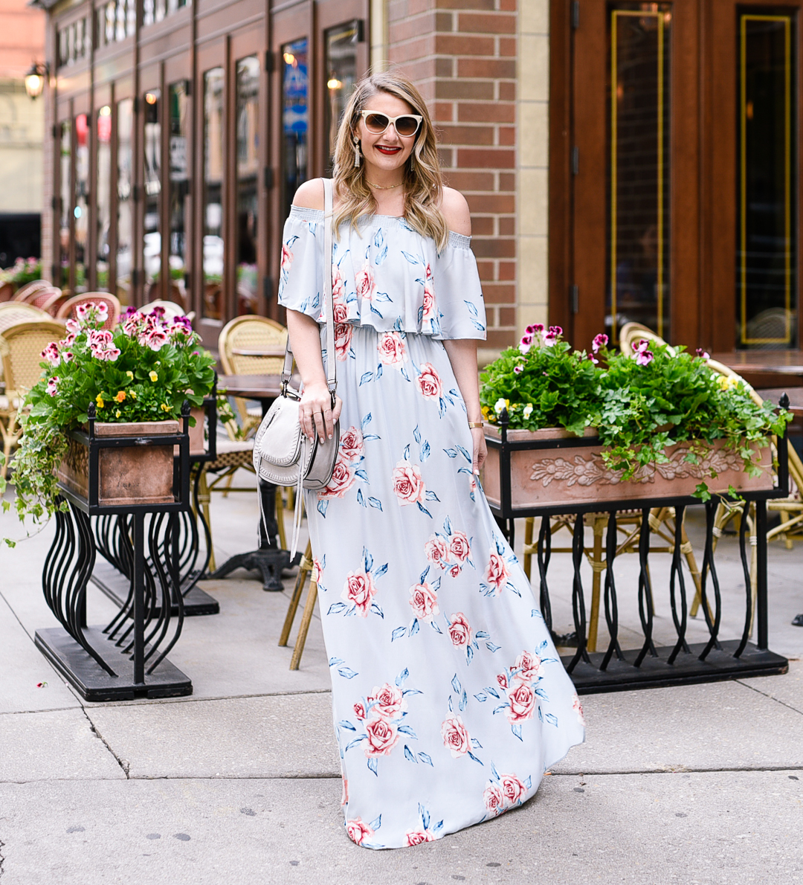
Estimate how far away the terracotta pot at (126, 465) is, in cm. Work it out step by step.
Endpoints: (58, 468), (173, 468)
Actual size ≈ 37.1 cm
Size in the image = 173 - 58 = 115 px
Focal length ≈ 1330 px
Distance = focal length * actual size / size in the image = 1330 * 37.1 / 115 = 429.1 cm
